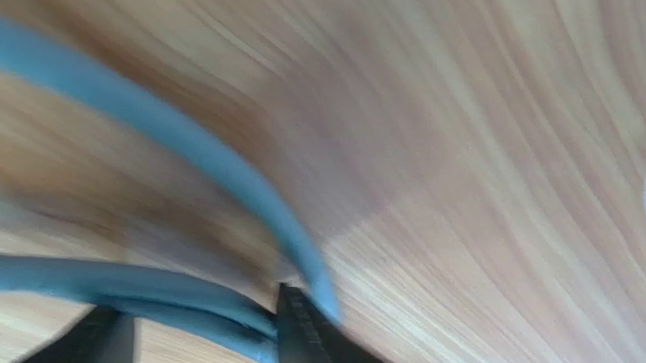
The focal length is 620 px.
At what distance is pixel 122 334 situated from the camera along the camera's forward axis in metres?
0.117

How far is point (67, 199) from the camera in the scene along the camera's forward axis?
0.363ft

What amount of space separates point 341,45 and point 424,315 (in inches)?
4.67

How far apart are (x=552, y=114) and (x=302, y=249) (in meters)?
0.059

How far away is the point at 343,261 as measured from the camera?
0.159 meters

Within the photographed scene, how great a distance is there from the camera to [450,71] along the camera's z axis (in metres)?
0.118

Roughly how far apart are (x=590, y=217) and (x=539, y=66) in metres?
0.070

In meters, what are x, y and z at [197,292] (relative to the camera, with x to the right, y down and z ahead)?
(-0.028, 0.025, 0.135)

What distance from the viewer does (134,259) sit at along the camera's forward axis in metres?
0.131

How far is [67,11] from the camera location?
0.083 meters

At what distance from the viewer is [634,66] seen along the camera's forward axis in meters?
0.134

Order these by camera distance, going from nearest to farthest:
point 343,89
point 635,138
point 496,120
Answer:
point 343,89 < point 496,120 < point 635,138

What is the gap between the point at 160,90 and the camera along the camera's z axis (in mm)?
99

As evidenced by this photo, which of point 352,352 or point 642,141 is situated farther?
point 642,141

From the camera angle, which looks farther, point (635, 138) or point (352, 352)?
point (635, 138)

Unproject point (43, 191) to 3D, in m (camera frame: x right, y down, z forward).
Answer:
(-0.052, 0.002, 0.107)

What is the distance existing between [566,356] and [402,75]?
202mm

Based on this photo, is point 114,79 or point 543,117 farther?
point 543,117

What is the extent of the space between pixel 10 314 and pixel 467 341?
158mm

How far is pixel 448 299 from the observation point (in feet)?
0.643

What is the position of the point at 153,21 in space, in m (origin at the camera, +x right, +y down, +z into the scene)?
(-0.025, -0.024, 0.089)

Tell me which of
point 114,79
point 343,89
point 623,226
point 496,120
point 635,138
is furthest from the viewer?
point 623,226
